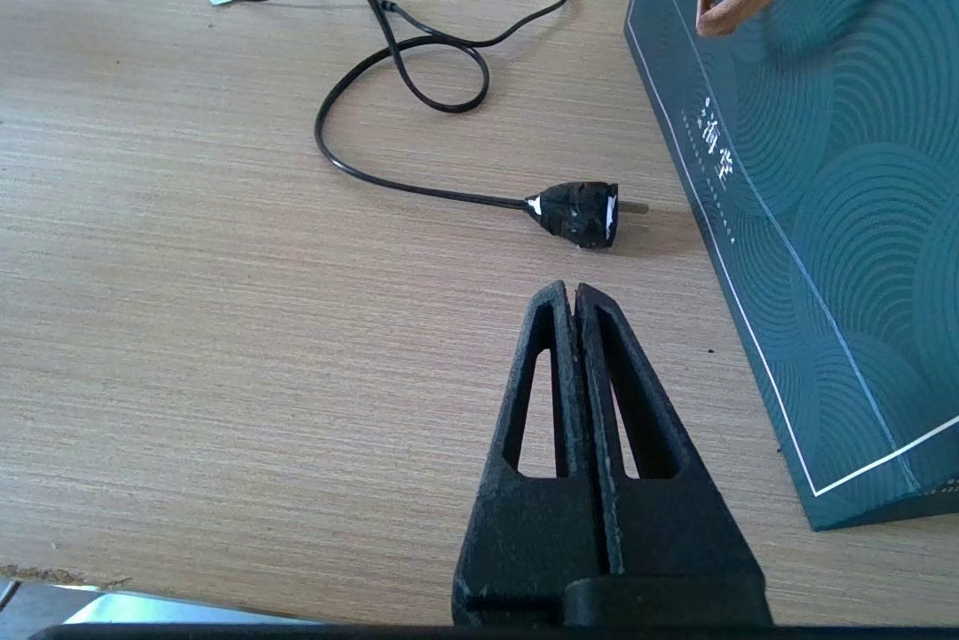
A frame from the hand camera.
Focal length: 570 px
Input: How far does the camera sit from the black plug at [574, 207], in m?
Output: 0.269
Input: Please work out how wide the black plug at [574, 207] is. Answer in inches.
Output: 1.1
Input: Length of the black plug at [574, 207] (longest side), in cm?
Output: 4.1
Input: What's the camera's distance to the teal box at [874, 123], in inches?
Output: 6.7
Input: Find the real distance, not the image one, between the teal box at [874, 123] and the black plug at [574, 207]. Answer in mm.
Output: 129
